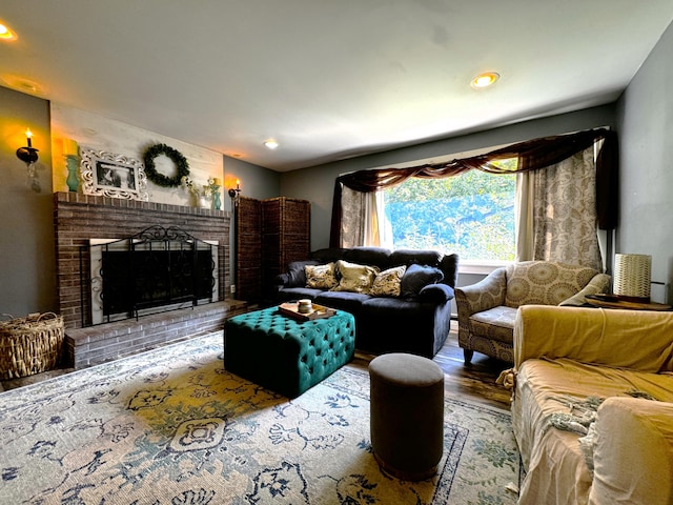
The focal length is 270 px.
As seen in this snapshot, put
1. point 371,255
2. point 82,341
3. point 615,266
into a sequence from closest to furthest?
point 615,266, point 82,341, point 371,255

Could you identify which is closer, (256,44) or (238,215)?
(256,44)

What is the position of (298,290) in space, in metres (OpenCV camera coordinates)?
(-0.48, 0.48, 3.40)

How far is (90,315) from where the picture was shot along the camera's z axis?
2787mm

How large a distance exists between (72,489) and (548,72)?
12.5 ft

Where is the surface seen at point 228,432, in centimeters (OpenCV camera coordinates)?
(-61, 102, 154)

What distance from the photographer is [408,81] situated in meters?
2.26

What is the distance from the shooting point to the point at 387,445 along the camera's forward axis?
4.16ft

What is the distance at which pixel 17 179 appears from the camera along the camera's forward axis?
96.7 inches

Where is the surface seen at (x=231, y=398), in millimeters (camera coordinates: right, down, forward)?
(-724, 1008, 1883)

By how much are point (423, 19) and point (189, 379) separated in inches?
117

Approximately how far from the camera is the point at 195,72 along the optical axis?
213 cm

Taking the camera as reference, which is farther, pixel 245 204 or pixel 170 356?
pixel 245 204

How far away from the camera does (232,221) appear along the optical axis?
432 centimetres

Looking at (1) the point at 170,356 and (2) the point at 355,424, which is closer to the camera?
(2) the point at 355,424

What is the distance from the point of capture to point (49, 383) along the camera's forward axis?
206cm

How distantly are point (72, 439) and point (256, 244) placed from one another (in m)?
3.37

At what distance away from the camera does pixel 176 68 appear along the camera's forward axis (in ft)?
6.85

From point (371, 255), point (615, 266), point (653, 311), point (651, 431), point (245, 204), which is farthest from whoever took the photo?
point (245, 204)

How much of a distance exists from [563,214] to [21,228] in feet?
17.2

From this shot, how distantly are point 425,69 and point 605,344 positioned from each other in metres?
2.12

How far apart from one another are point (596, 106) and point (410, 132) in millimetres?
1779

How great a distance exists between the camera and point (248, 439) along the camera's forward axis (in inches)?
58.8
